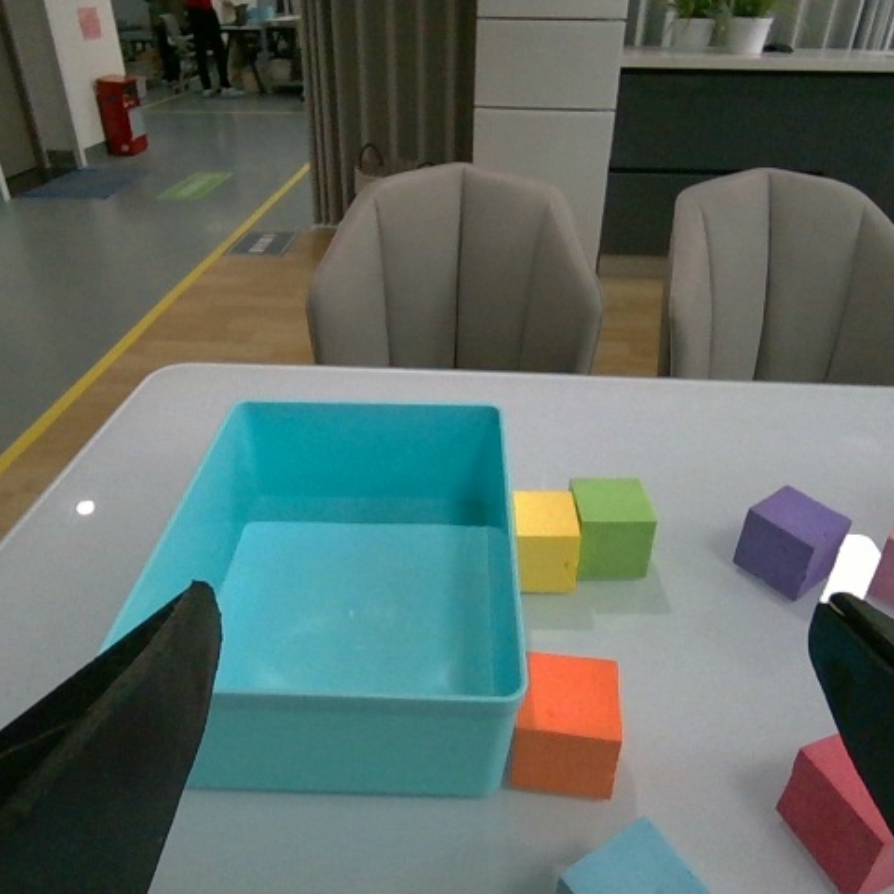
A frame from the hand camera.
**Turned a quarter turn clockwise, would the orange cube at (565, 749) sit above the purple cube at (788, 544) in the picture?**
yes

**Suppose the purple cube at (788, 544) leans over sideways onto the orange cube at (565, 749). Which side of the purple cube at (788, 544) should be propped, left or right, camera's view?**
left

